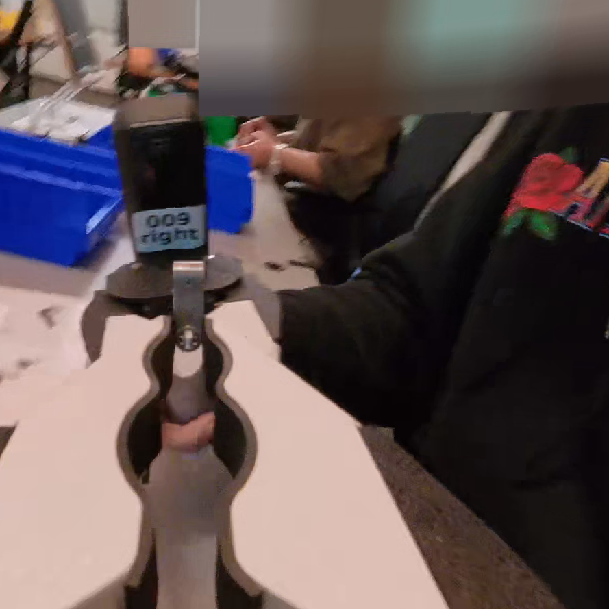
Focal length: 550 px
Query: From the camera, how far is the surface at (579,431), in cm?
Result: 35.4 cm
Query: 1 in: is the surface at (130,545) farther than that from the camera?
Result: yes
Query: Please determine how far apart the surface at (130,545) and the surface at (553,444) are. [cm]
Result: 34.3 cm
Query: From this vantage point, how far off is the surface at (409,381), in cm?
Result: 45.2 cm
